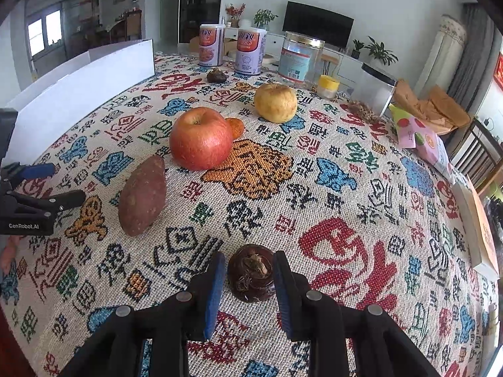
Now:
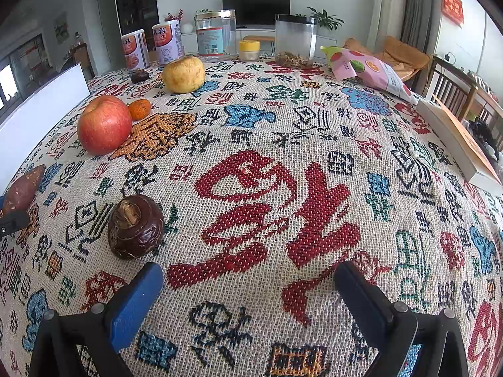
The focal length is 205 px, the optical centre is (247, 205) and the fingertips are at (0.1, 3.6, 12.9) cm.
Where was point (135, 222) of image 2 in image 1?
[266, 274]
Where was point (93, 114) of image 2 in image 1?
[200, 131]
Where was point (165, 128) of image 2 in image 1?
[263, 165]
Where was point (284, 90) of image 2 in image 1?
[360, 151]
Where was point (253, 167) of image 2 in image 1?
[341, 236]
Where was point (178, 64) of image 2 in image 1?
[278, 93]
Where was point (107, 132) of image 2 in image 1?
[211, 155]
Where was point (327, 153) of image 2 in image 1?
[391, 236]
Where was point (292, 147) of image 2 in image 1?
[370, 225]
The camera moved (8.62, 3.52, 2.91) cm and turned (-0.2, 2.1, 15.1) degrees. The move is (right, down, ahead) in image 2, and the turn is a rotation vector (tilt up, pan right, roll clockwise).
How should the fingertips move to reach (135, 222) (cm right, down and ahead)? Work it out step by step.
Same point in image 1: (266, 274)
Lens distortion: too large to triangulate
Estimated depth: about 10.7 cm
Right of the camera: about -6.5 cm
Down from the camera: about 1.0 cm
Offset = (right, down, depth) - fingertips = (-6.5, 1.0, 10.7) - (0.1, 3.6, 12.9) = (-6.6, -2.6, -2.2) cm
Between the fingers? no
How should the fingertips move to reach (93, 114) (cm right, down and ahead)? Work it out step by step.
Same point in image 1: (200, 131)
Lens distortion: too large to triangulate
Estimated depth: about 14.5 cm
Right of the camera: about -15.3 cm
Down from the camera: about -9.0 cm
Offset = (right, down, depth) - fingertips = (-15.3, -9.0, 14.5) - (0.1, 3.6, 12.9) = (-15.4, -12.6, 1.6) cm
Between the fingers? no
